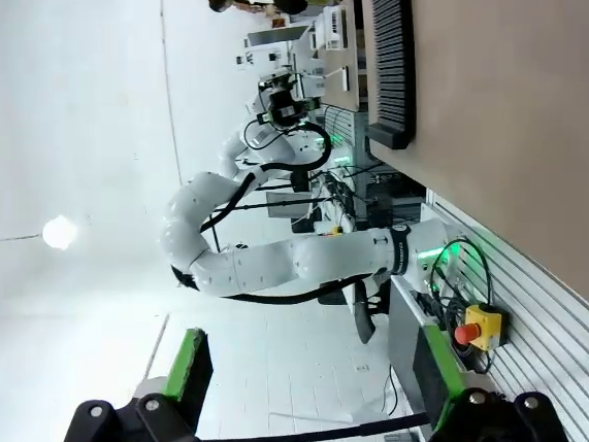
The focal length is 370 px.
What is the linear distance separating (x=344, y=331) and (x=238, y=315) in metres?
1.177

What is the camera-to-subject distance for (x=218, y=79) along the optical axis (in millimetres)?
4841

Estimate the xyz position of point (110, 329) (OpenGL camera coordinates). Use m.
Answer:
(-2.137, -1.241, -3.816)

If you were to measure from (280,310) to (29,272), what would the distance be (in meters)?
4.525

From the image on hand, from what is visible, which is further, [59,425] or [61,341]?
[61,341]

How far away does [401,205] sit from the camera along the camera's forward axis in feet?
7.096

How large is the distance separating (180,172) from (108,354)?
2770 mm

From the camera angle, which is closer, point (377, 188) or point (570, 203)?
point (570, 203)

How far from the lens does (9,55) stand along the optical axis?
4102 mm

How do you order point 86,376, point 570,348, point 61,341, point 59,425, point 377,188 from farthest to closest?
point 61,341 > point 86,376 > point 59,425 > point 377,188 > point 570,348

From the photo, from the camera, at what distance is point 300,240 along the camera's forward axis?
901 millimetres

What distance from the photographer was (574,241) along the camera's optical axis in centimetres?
29.0

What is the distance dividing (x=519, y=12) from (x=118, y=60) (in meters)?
5.448

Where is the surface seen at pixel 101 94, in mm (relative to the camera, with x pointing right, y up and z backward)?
(-2776, 1839, -4632)

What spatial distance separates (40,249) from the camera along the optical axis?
520.1 centimetres

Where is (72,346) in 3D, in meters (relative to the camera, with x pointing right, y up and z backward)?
(-2.531, -1.409, -3.520)

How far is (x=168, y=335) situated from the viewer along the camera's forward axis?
3.693 m

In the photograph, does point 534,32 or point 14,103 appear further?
point 14,103

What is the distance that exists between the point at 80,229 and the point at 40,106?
2.038 metres

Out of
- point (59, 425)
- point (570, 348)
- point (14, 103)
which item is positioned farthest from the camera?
point (14, 103)

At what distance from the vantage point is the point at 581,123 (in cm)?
26.1

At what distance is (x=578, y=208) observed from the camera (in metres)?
0.281

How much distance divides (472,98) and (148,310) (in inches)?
172.51
